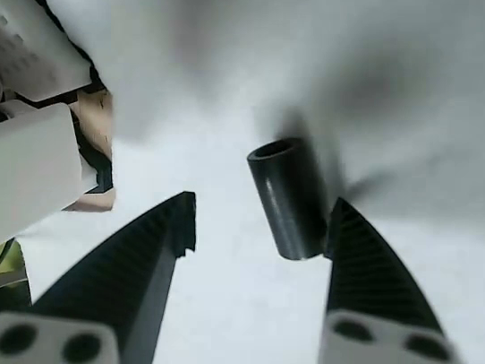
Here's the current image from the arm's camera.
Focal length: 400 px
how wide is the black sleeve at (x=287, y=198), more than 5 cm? no
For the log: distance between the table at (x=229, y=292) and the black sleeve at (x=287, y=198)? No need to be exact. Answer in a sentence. The actual distance between the table at (x=229, y=292) and the black sleeve at (x=287, y=198) is close to 7 cm.
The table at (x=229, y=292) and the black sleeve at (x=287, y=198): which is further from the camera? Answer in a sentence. Between the table at (x=229, y=292) and the black sleeve at (x=287, y=198), the more distant from the lens is the table.
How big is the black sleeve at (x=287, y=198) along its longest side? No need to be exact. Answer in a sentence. Physically, the black sleeve at (x=287, y=198) is about 4 cm in length.
